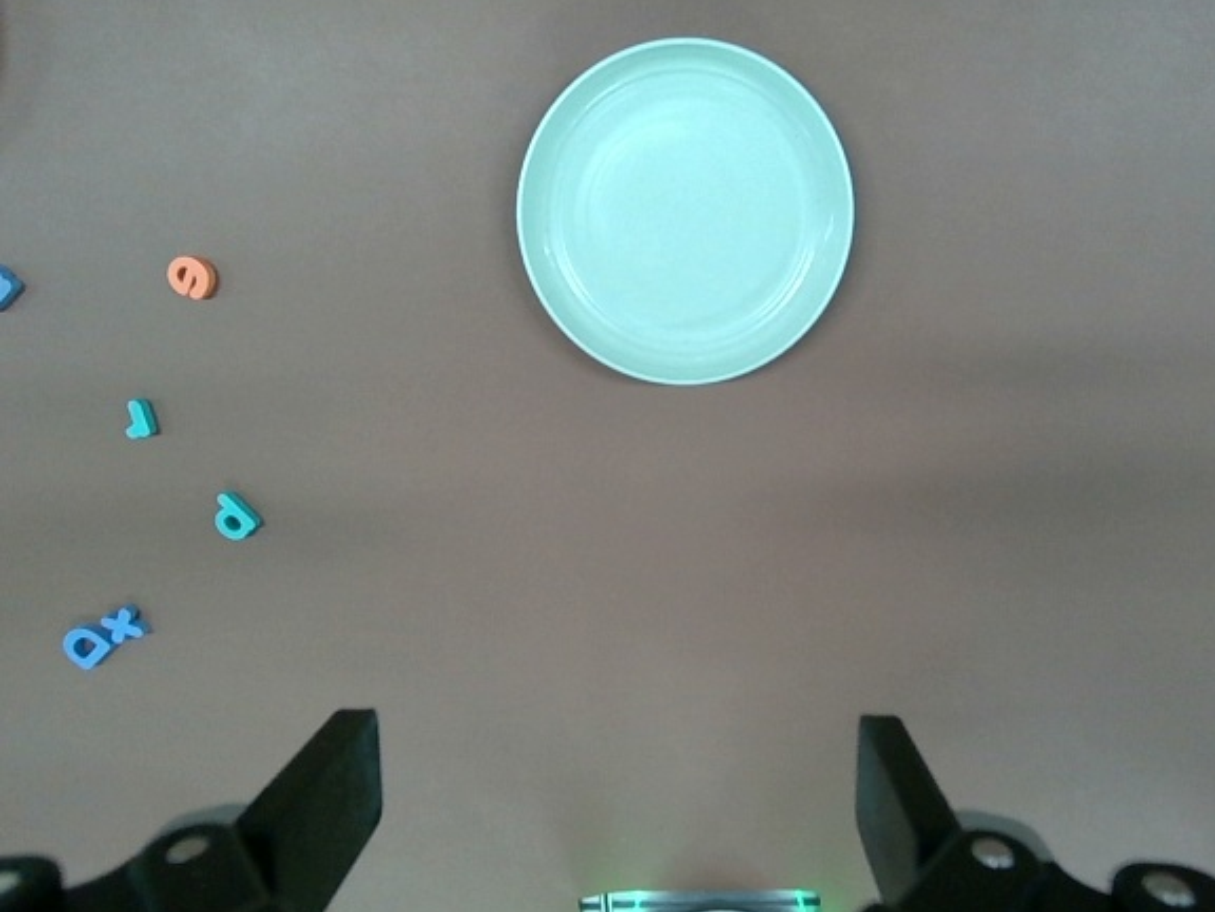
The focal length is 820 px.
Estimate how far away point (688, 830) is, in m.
0.640
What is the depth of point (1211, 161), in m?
0.488
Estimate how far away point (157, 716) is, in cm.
61.7
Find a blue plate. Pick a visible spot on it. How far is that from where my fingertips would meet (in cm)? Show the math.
Where the fingertips would meet: at (626, 733), depth ≈ 16.4 cm
Blue plate: at (686, 195), depth ≈ 49.5 cm
Forward = object depth − fingertip depth = 49.5 − 16.4 = 33.1 cm
Right of the fingertips ≈ 1.5 cm
Down from the fingertips ≈ -20.6 cm
Straight-line distance = √(forward² + right² + down²) = √(33.1² + 1.5² + (-20.6)²) = 39.0 cm
